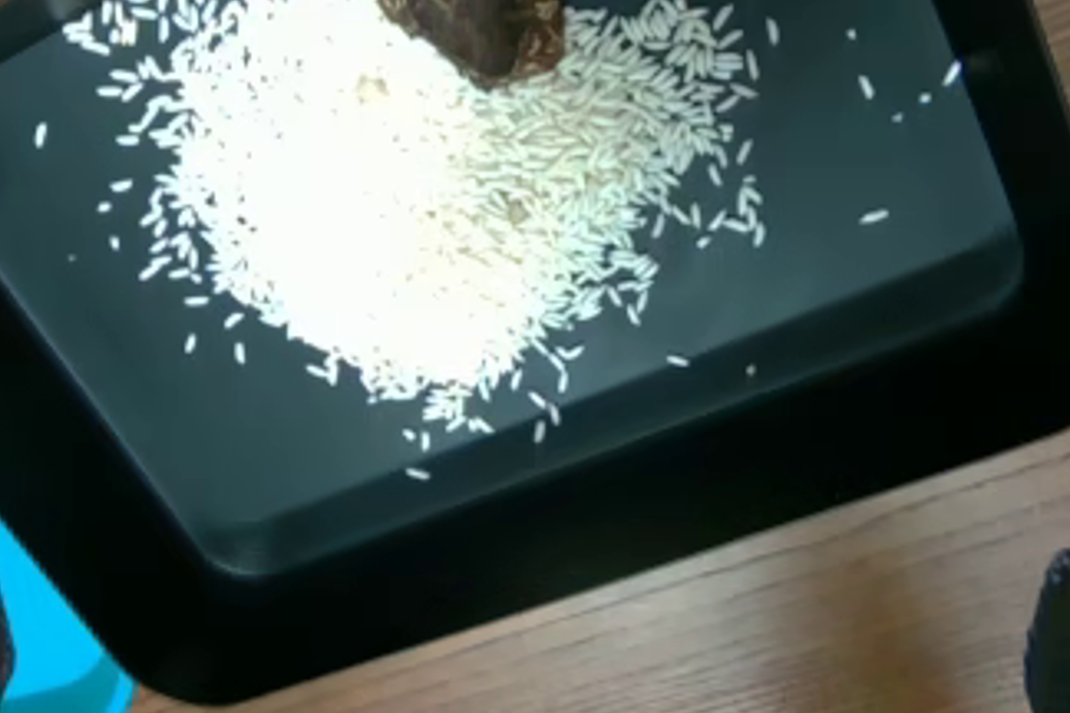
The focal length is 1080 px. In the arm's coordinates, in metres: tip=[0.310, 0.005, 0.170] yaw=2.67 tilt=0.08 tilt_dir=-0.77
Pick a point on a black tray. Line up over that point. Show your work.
Black tray: at (252, 559)
Going straight down, the gripper lands at: (571, 72)
Error right in the picture ≈ -0.093 m
Error up in the picture ≈ -0.155 m
Picture right, in the arm's axes = (cos(yaw), sin(yaw)) = (cos(2.67), sin(2.67)) = (-0.891, 0.454)
Picture up, in the arm's axes = (-sin(yaw), cos(yaw)) = (-0.454, -0.891)
Move = error right × picture right + error up × picture up = -0.093 × (-0.891, 0.454) + (-0.155) × (-0.454, -0.891) = (0.153, 0.096) m
Goal = tip + move = (0.310, 0.005) + (0.153, 0.096) = (0.463, 0.101) m
Length of the move = √(0.153² + 0.096²) = 0.181 m
Lined up before the move (within 0.02 m)? 0.181 ≥ 0.02, so no
